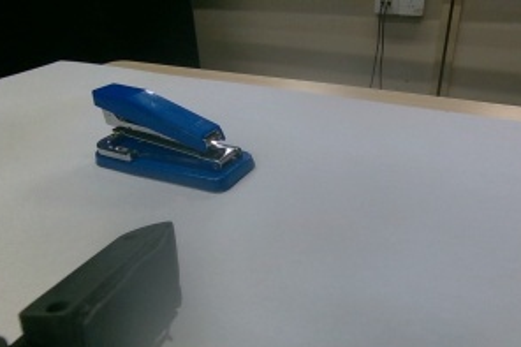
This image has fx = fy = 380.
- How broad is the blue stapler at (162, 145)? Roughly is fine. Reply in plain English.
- The blue stapler at (162, 145): about 6 centimeters.
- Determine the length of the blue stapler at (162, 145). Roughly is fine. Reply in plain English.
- I'd say 12 centimeters.
